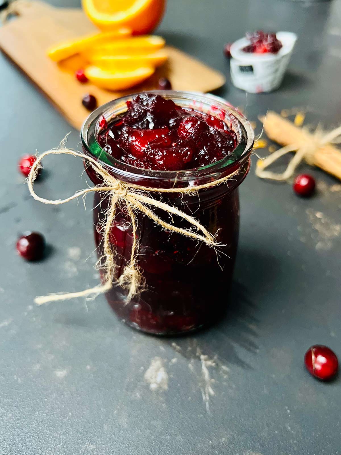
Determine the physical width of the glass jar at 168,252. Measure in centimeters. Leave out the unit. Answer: 6.7
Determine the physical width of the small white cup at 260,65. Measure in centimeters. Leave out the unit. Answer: 6.0
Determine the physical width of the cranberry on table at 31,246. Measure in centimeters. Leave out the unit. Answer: 1.7
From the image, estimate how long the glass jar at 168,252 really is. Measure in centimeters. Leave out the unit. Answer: 11.3
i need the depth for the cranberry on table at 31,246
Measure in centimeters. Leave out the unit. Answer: 33.8
